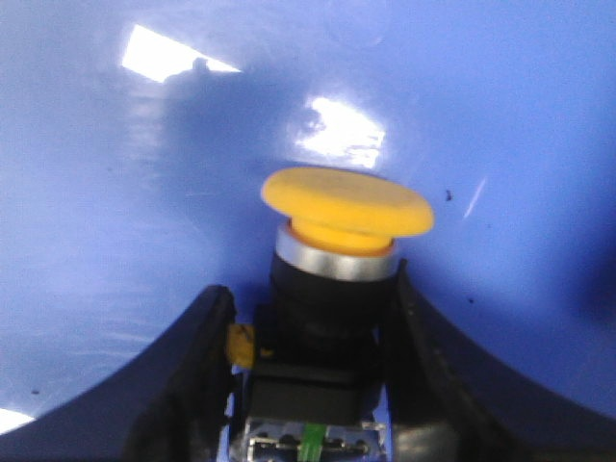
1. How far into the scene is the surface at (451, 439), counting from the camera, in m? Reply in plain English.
Its depth is about 0.077 m.
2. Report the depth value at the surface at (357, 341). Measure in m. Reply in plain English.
The surface at (357, 341) sits about 0.116 m away.
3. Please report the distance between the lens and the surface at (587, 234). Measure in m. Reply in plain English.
That's 0.138 m.
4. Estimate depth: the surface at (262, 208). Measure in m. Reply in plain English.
Maybe 0.129 m.
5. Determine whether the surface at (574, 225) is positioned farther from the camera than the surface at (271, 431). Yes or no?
Yes.
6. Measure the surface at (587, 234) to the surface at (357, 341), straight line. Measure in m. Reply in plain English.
Best guess: 0.077 m.
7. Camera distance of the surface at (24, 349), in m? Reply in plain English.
Maybe 0.130 m.
